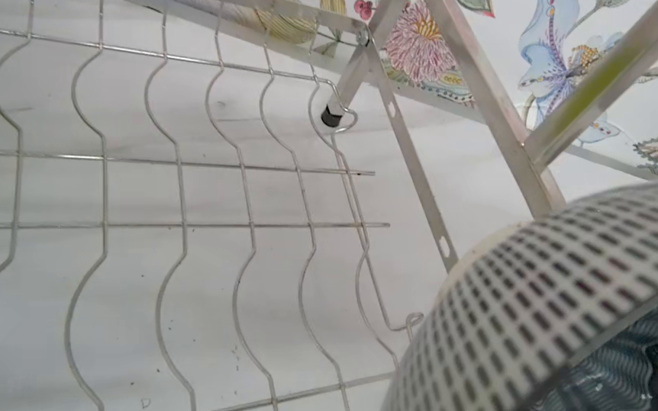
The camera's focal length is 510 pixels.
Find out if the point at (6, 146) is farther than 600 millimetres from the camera nope
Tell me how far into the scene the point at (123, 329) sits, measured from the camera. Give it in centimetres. 27.5 centimetres
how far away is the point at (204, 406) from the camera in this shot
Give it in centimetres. 27.1 centimetres
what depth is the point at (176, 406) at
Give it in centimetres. 26.6 centimetres
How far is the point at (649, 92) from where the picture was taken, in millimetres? 567 millimetres
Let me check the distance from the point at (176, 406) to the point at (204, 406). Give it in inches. 0.5 inches
